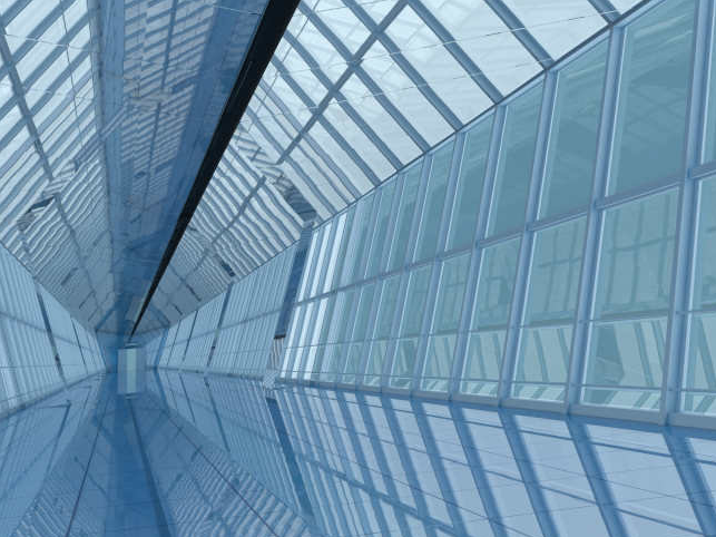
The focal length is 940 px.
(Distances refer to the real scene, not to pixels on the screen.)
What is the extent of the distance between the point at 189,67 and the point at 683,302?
17.4 ft

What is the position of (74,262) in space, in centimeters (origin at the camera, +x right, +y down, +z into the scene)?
(-931, -29, 3202)

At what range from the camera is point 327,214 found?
83.2 ft

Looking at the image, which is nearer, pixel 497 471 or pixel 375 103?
pixel 497 471

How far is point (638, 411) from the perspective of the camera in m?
9.46

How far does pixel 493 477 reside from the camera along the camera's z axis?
21.3ft

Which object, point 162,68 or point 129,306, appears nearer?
point 162,68

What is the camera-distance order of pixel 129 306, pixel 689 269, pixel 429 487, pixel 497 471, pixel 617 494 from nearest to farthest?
pixel 617 494 < pixel 429 487 < pixel 497 471 < pixel 689 269 < pixel 129 306

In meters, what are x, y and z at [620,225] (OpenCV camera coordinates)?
(10.19, -1.68, 37.19)

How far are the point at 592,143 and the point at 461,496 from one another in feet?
112

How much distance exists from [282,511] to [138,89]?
241 inches

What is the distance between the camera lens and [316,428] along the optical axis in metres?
11.4

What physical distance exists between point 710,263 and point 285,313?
21434mm

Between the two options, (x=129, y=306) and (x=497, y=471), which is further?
(x=129, y=306)

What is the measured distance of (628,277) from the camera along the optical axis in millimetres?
36605

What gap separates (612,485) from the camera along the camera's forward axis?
19.1 ft

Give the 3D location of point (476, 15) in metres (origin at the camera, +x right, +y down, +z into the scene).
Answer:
(1.21, -2.54, 9.33)

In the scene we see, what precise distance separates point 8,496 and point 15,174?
10.7 m

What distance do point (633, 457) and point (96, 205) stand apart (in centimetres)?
1460

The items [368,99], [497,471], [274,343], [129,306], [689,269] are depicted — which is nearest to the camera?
[497,471]

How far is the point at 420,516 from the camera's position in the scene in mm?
5309

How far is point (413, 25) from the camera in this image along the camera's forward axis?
910cm

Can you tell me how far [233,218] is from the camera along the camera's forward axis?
21943 mm
